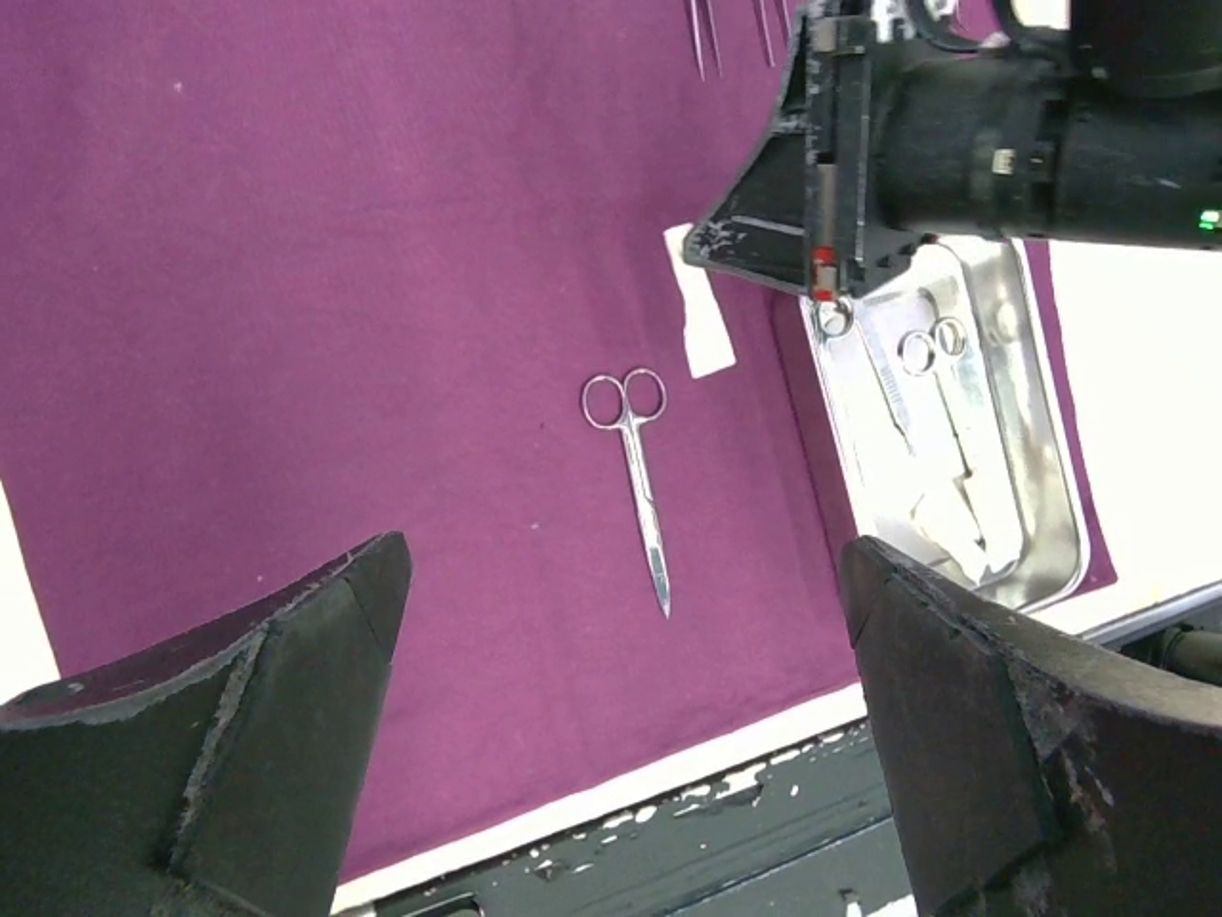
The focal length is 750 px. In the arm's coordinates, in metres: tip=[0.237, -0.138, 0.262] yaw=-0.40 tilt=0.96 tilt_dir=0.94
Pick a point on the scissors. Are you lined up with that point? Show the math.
Scissors: pixel (631, 421)
Where the gripper would land if lowered straight down: (486, 524)
Gap right in the image ≈ 0.079 m
Gap up in the image ≈ 0.055 m
Image right, in the arm's axes = (cos(yaw), sin(yaw)) = (cos(-0.40), sin(-0.40)) = (0.921, -0.389)
Image up, in the arm's axes = (-sin(yaw), cos(yaw)) = (0.389, 0.921)
Move = gap right · image right + gap up · image up = 0.079 · (0.921, -0.389) + 0.055 · (0.389, 0.921) = (0.094, 0.020) m
Goal = tip + move = (0.237, -0.138) + (0.094, 0.020) = (0.331, -0.118) m
Distance to move = √(0.094² + 0.020²) = 0.096 m
Lined up (within 0.02 m)? 0.096 ≥ 0.02, so no
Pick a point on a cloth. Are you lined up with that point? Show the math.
Cloth: pixel (333, 247)
Where the gripper would land if lowered straight down: (486, 524)
Gap right in the image ≈ -0.076 m
Gap up in the image ≈ 0.136 m
Image right, in the arm's axes = (cos(yaw), sin(yaw)) = (cos(-0.40), sin(-0.40)) = (0.921, -0.389)
Image up, in the arm's axes = (-sin(yaw), cos(yaw)) = (0.389, 0.921)
Move = gap right · image right + gap up · image up = -0.076 · (0.921, -0.389) + 0.136 · (0.389, 0.921) = (-0.017, 0.155) m
Goal = tip + move = (0.237, -0.138) + (-0.017, 0.155) = (0.220, 0.017) m
Distance to move = √((-0.017)² + 0.155²) = 0.156 m
Lined up (within 0.02 m)? 0.156 ≥ 0.02, so no
